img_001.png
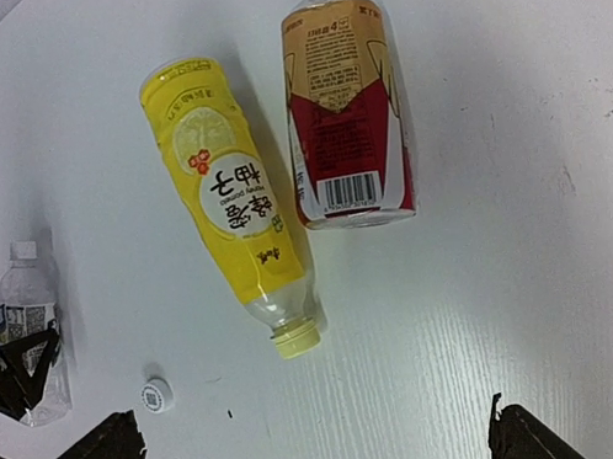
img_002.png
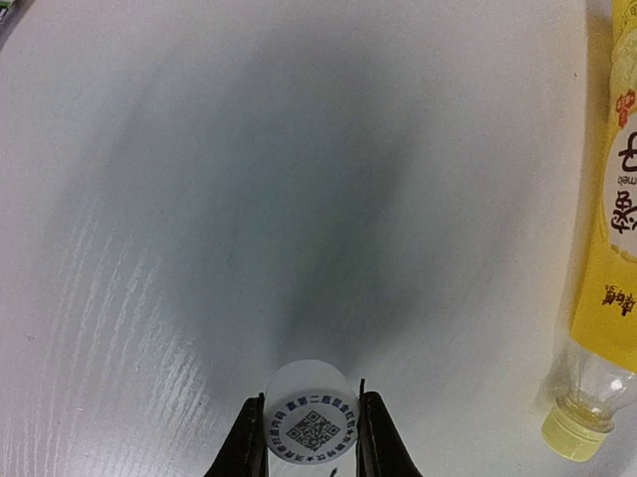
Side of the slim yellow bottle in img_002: right.
